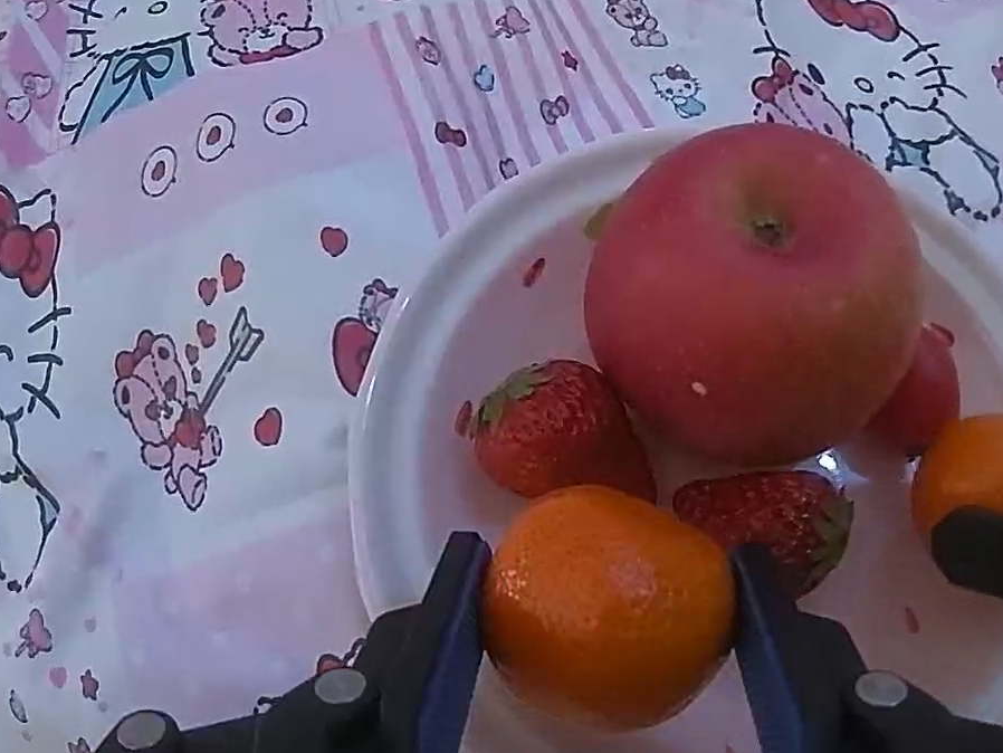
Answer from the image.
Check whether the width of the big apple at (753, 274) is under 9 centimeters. Yes
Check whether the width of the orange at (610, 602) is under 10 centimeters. Yes
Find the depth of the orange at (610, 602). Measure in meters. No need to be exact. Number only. 0.10
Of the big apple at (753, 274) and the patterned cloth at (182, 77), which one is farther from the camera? patterned cloth
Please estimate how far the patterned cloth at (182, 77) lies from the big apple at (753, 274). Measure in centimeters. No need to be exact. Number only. 20
